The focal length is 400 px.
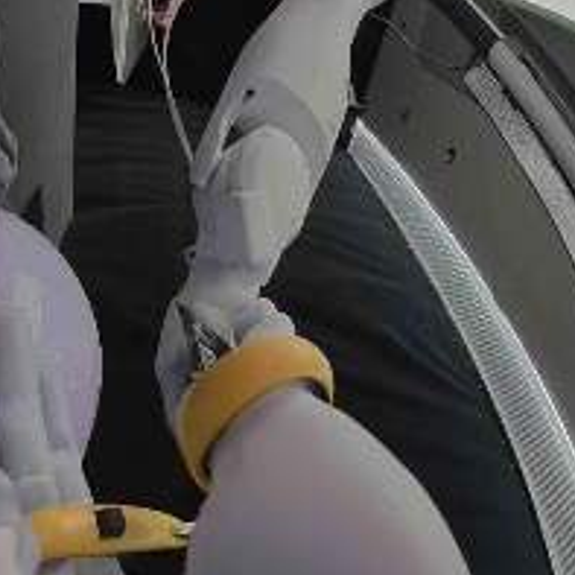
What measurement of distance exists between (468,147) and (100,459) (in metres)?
2.040

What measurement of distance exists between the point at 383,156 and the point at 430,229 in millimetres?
671

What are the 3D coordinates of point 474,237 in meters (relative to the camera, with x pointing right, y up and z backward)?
(0.899, 0.227, -1.898)

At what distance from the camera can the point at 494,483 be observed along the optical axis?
4.308ft

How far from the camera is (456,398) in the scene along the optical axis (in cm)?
153.4

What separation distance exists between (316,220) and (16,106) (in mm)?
1666

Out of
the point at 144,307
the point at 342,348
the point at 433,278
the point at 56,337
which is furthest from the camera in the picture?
the point at 433,278

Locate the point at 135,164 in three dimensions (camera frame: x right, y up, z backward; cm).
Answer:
(-65.6, 47.6, -173.2)

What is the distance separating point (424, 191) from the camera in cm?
228.1

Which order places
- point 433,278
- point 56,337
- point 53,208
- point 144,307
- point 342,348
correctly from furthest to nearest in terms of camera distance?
point 433,278 > point 342,348 > point 144,307 > point 53,208 > point 56,337

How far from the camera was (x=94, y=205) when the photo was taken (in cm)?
138.6

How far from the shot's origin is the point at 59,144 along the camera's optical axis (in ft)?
1.934

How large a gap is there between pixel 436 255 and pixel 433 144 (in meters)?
0.536

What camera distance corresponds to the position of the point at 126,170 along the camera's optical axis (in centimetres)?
166.9

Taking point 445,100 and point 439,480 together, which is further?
point 445,100

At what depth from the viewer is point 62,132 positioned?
59.6cm

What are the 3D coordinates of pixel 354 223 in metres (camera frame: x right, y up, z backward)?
(0.361, 0.279, -2.185)

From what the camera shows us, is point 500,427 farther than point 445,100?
No

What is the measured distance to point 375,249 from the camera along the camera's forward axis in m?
2.067

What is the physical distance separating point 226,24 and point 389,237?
4.916 ft

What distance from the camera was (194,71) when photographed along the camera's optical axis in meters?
2.636

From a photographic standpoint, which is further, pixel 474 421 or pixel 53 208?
pixel 474 421

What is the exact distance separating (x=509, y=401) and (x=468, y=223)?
722 mm
